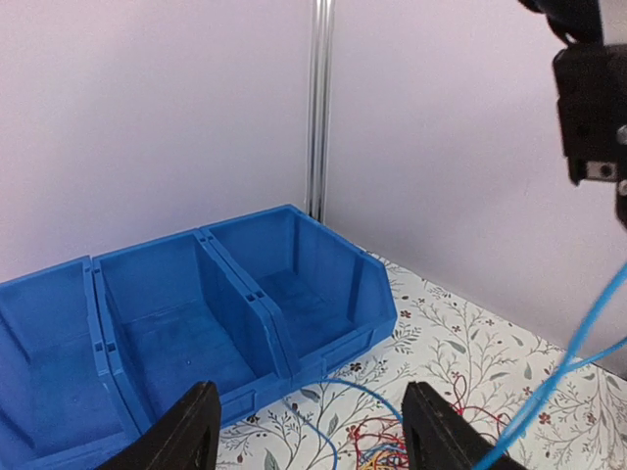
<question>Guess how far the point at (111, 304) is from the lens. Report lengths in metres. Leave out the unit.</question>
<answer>0.335</answer>
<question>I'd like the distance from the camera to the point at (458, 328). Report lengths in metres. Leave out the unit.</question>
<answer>0.436</answer>
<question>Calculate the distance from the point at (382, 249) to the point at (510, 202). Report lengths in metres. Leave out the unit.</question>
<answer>0.284</answer>
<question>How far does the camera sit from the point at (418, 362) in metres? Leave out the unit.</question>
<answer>0.383</answer>
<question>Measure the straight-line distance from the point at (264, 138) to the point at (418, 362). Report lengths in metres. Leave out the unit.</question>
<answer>0.466</answer>
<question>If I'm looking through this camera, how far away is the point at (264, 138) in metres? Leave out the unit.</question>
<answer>0.610</answer>
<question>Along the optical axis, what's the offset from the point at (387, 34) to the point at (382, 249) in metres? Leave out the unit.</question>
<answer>0.162</answer>
